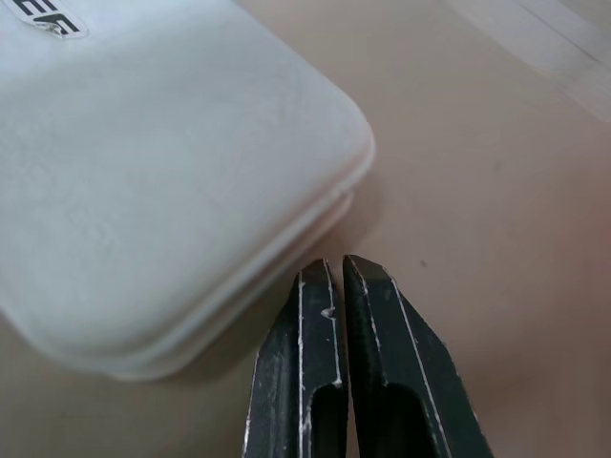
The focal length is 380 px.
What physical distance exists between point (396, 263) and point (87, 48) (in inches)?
3.97

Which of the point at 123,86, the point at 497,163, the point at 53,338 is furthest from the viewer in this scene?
the point at 497,163

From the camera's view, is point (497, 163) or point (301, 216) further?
point (497, 163)

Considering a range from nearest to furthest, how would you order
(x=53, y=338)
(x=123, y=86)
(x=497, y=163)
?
(x=53, y=338), (x=123, y=86), (x=497, y=163)

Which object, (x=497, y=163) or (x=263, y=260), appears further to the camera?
(x=497, y=163)

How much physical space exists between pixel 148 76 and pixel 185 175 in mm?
33

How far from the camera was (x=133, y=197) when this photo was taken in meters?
0.078

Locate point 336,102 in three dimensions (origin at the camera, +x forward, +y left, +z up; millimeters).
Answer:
(98, -9, 33)

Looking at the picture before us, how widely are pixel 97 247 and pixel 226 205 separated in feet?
0.085

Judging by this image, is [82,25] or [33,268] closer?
[33,268]

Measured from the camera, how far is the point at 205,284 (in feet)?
0.237

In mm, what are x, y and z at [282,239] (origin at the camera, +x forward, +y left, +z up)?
(81, 4, -2)

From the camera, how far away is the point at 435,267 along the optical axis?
0.350 feet

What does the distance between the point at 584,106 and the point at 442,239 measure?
10.4 centimetres

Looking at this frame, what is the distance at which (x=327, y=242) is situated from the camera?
9.3 centimetres

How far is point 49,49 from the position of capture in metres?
0.096

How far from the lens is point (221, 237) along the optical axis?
0.075 metres

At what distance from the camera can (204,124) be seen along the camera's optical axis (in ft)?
0.289

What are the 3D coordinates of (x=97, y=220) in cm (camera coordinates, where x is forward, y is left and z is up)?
(7.5, 4.0, 0.2)

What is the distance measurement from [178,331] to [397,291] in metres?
0.043

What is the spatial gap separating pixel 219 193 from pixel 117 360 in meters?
0.038

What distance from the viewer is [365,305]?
0.233 ft

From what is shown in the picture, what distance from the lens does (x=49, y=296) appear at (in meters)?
0.067
